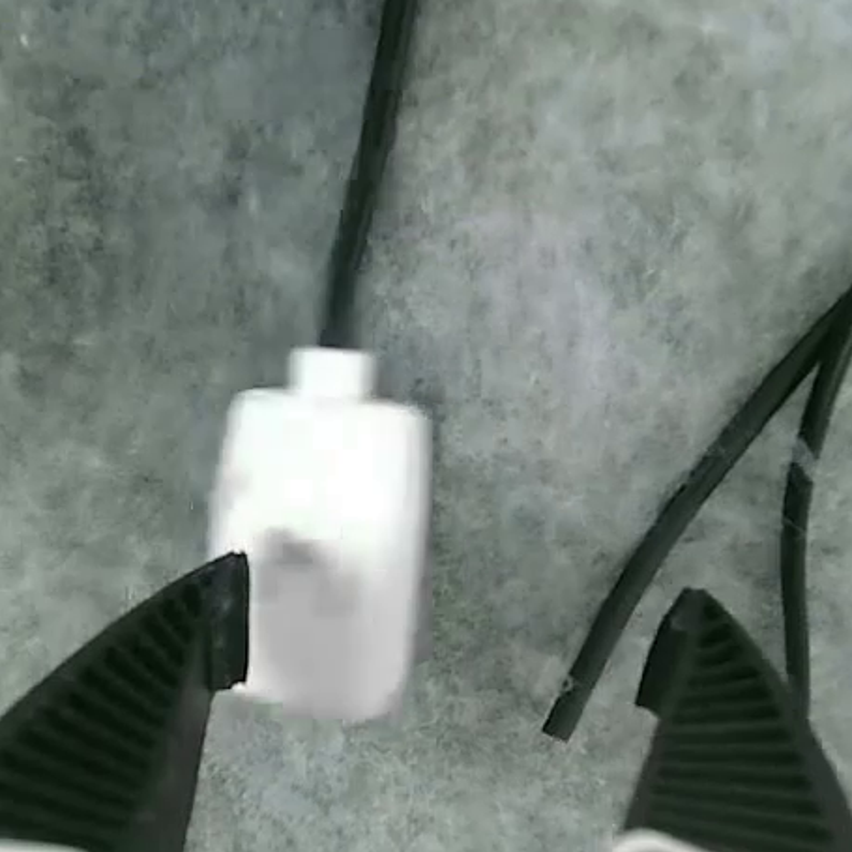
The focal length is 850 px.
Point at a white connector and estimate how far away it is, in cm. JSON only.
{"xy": [323, 472], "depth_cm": 14.3}
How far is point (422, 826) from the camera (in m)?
0.173
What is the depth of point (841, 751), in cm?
17.5
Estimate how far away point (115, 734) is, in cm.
9.2
